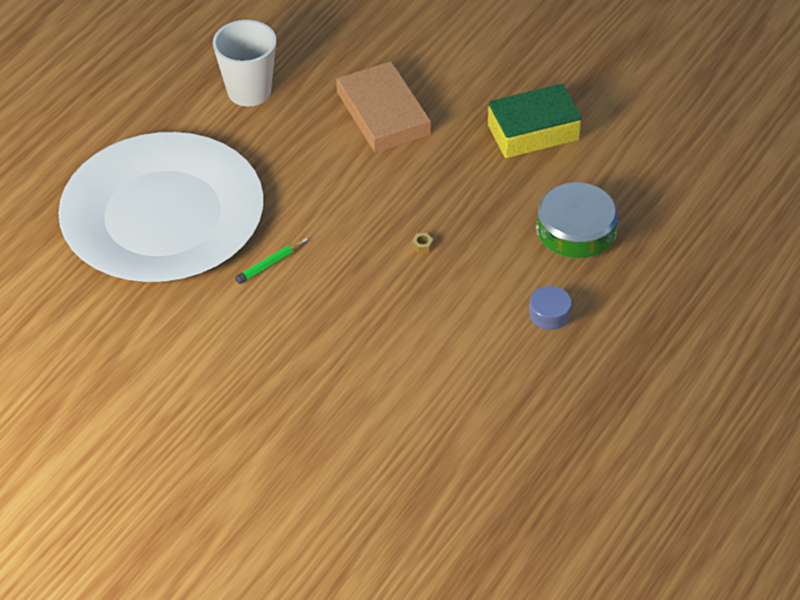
Give the depth of the spot at pixel (122, 542) relative to the camera. Round it.
Maybe 172 cm.
How far off is the nut at pixel (422, 238) from whoever took this picture? Round it.
The camera is 195 cm from the nut at pixel (422, 238).
What's the depth to the spot at pixel (229, 51)? Round it.
Roughly 209 cm from the viewpoint.
In this picture, how far from the camera is the pencil at pixel (267, 262)? Round it.
Close to 193 cm.
